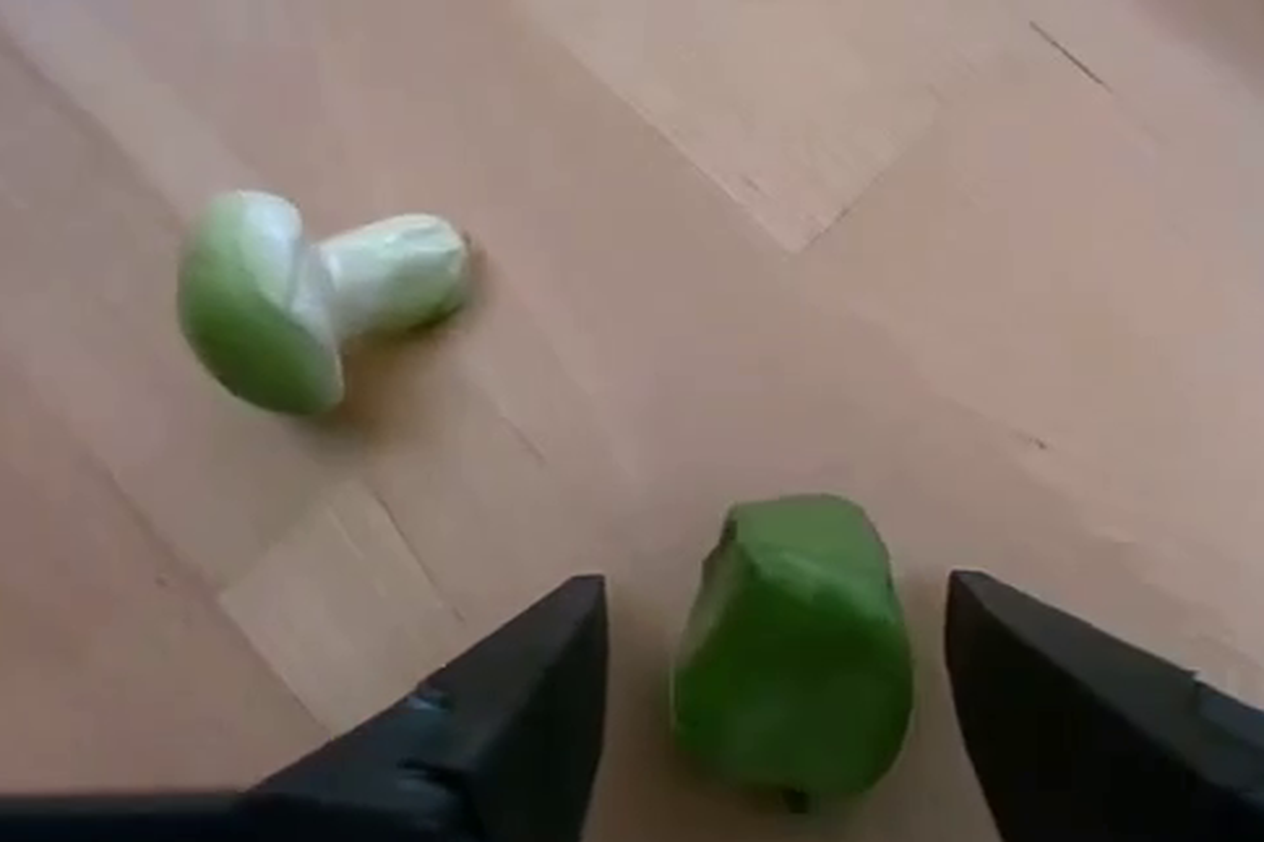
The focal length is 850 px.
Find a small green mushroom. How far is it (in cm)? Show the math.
Location: (282, 295)
Opposite edges: (304, 412), (327, 242)
Size in pixels = sqrt((327 - 304)^2 + (412 - 242)^2) = 172 px
Physical size ≈ 2.3 cm
Depth = focal length * physical size / size in pixels = 850 * 2.3 / 172 = 11.4 cm
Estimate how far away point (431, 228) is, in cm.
12.2
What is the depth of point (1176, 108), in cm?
12.9
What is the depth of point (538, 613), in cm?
9.1
